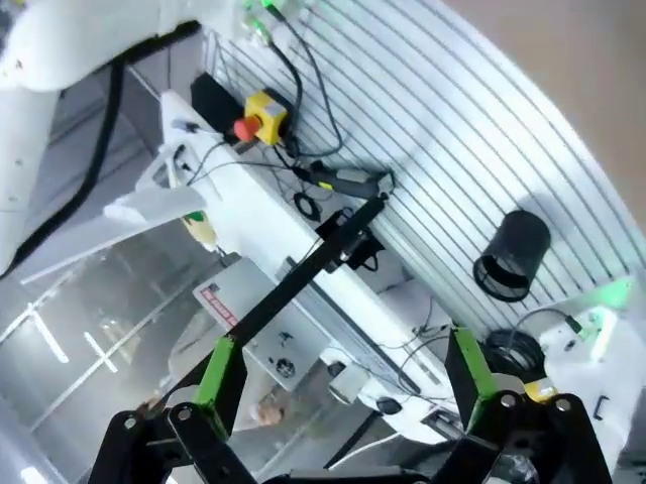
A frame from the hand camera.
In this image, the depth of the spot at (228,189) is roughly 802 millimetres.
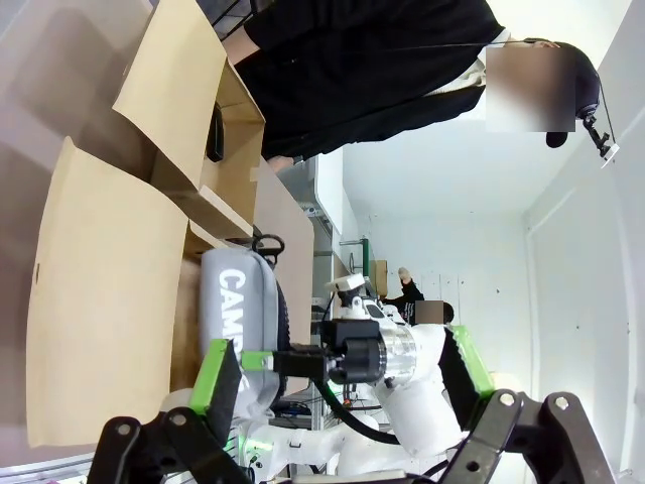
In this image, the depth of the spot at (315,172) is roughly 1478 millimetres.
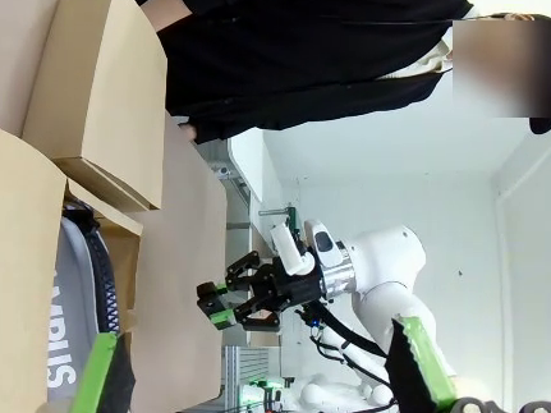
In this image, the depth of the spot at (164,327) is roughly 828 millimetres.
